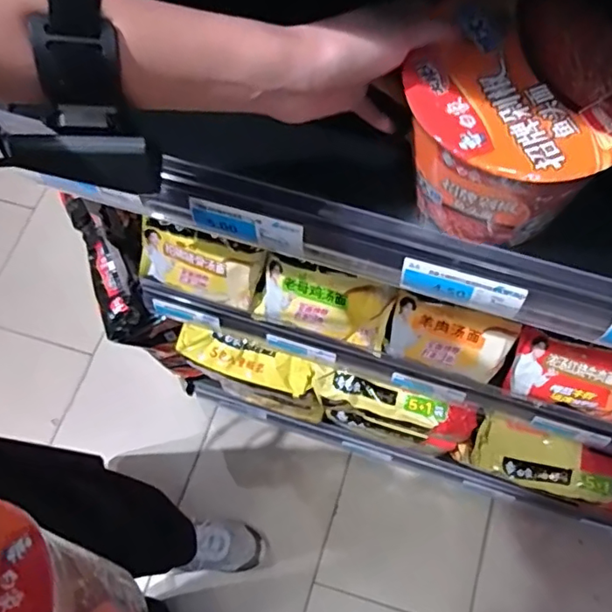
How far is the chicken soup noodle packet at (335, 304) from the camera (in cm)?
68.1
